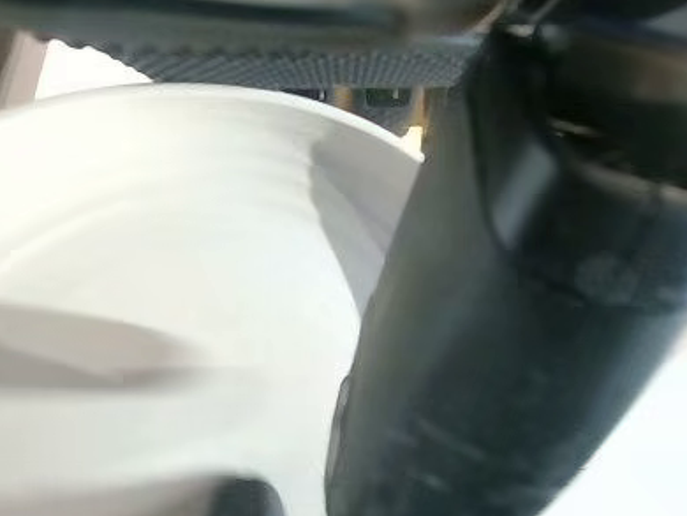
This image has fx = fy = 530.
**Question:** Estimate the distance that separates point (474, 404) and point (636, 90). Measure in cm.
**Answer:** 3.8 cm

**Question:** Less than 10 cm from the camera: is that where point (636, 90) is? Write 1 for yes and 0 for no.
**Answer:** 1

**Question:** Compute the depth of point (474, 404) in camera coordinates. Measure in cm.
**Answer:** 6.2 cm

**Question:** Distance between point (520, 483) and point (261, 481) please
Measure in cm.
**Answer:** 9.7 cm

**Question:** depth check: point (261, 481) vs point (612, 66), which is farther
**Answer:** point (261, 481)

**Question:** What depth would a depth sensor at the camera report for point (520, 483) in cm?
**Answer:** 6.7 cm

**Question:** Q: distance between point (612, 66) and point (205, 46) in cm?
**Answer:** 4.5 cm

